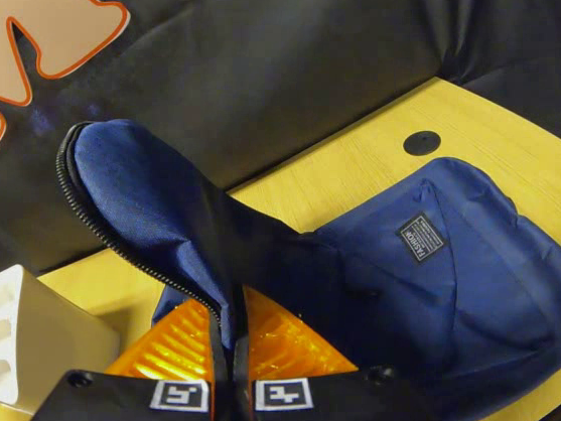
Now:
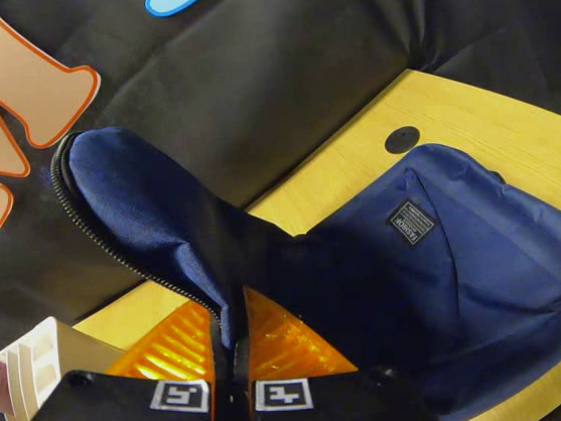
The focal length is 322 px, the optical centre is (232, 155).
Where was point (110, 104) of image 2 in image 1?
[133, 45]
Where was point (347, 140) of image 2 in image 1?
[365, 132]
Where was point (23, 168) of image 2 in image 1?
[25, 96]
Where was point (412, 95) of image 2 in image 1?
[437, 102]
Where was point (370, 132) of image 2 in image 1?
[389, 129]
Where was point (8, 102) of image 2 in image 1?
[27, 25]
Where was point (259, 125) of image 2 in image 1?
[280, 99]
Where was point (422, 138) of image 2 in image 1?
[442, 146]
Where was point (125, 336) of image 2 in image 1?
[91, 296]
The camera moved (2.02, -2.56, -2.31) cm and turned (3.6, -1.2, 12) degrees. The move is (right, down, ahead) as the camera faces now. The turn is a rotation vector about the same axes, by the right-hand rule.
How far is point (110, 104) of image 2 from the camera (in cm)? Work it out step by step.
In image 1: (133, 45)
Lens distortion: too large to triangulate
Depth ≈ 41.4 cm
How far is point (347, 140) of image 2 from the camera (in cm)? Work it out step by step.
In image 1: (365, 132)
Lens distortion: too large to triangulate
Depth ≈ 49.5 cm
